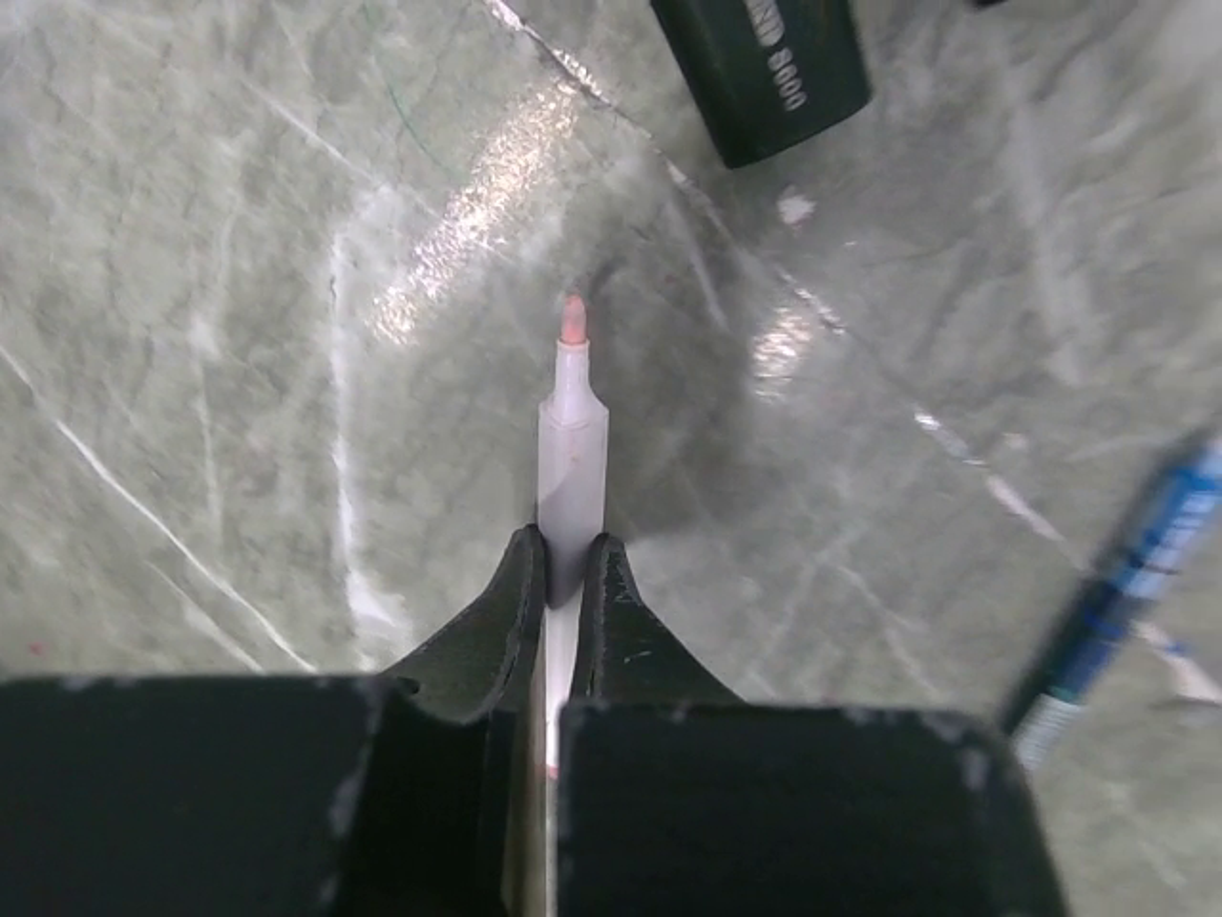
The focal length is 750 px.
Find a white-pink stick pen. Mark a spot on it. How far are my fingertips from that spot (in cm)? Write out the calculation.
Where the fingertips would meet: pixel (578, 552), depth ~ 14.9 cm
White-pink stick pen: pixel (575, 419), depth ~ 13.0 cm
Ahead = object depth - fingertip depth = 13.0 - 14.9 = -1.9 cm
Right of the fingertips ~ 0.0 cm
Down from the fingertips ~ -2.5 cm
Straight-line distance = sqrt(ahead**2 + right**2 + down**2) = sqrt((-1.9)**2 + 0.0**2 + (-2.5)**2) = 3.1 cm
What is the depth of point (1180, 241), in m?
0.121
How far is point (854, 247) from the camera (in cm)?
12.6
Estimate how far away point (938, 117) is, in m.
0.116
